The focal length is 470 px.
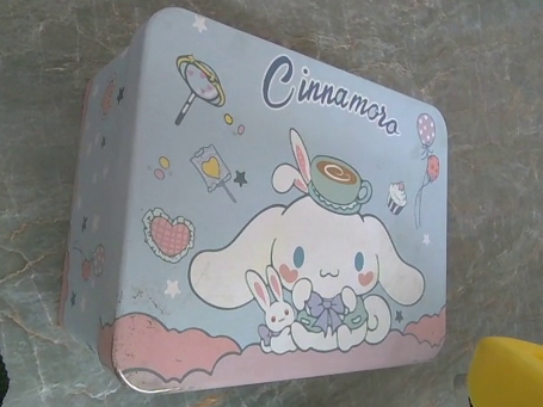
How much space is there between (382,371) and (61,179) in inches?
9.62

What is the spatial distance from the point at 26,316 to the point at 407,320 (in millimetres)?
170

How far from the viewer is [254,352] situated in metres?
0.170

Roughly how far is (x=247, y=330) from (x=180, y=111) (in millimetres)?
80

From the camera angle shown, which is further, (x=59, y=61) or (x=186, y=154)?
(x=59, y=61)

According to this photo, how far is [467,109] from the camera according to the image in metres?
0.418

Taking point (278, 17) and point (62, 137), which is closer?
point (62, 137)

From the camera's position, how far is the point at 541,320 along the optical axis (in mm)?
476

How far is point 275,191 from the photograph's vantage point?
179 mm

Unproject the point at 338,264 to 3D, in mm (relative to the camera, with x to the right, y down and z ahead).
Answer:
(27, 25, 199)

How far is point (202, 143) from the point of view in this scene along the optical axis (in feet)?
0.525

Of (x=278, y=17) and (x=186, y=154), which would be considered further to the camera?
(x=278, y=17)

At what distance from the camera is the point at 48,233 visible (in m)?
0.196

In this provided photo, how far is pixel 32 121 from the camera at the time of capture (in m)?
0.194

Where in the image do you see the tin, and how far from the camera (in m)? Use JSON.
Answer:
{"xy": [271, 207], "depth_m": 0.178}

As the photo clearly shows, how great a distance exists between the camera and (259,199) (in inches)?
6.88

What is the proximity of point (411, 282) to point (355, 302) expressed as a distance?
0.129 ft

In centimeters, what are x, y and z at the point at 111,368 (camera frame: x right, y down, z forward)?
(-4.8, 5.0, 13.9)
